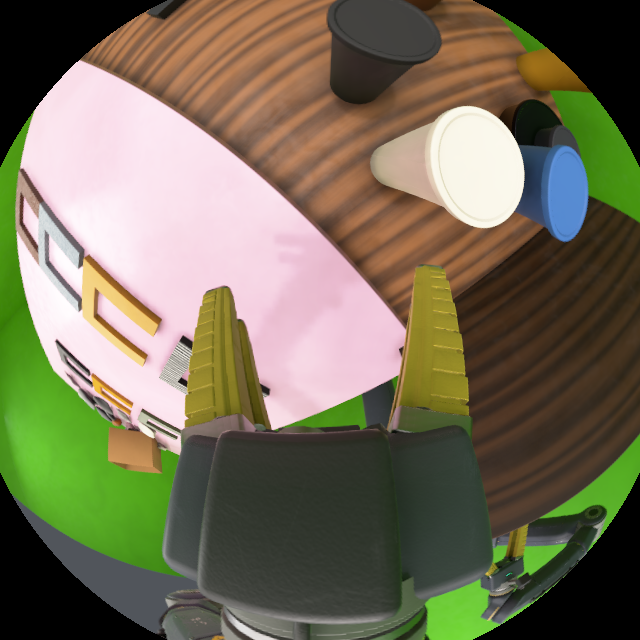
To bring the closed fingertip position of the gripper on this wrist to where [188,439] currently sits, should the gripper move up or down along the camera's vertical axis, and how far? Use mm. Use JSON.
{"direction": "down", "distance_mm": 52}

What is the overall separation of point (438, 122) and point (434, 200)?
0.224ft

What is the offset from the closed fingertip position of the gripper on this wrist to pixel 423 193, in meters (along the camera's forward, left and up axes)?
(-0.005, -0.084, 0.091)

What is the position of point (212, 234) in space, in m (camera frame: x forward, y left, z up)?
(0.281, 0.165, 0.131)

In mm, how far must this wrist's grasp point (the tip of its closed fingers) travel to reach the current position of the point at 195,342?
87

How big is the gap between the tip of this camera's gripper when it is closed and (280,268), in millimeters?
199

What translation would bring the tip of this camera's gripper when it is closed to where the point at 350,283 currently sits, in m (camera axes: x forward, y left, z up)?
(0.195, -0.047, 0.045)

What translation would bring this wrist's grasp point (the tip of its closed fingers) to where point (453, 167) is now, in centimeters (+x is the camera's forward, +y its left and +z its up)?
(-5.5, -8.1, 8.1)

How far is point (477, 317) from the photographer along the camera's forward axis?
0.332 m

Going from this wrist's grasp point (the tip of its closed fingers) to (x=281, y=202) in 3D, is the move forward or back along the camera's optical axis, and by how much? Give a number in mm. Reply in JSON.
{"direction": "forward", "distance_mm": 113}

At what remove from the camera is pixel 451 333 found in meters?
0.076

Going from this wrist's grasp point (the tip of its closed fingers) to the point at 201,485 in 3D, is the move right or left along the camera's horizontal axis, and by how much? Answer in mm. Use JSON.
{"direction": "left", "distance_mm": 35}

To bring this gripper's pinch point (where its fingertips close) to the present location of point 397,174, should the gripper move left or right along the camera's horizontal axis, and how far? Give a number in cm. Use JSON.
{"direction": "right", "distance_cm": 7.3}

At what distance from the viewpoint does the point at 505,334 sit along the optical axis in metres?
0.270

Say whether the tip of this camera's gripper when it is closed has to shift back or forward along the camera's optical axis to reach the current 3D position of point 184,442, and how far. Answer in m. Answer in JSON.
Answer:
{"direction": "back", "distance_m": 0.095}

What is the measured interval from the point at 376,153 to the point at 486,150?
179 mm

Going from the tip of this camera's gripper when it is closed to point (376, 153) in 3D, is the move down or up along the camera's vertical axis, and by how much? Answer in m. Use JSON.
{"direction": "up", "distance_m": 0.206}

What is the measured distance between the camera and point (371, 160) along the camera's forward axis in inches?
9.41

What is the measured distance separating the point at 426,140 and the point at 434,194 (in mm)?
43

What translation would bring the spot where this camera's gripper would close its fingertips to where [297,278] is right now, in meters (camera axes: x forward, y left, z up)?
(0.189, 0.038, 0.052)
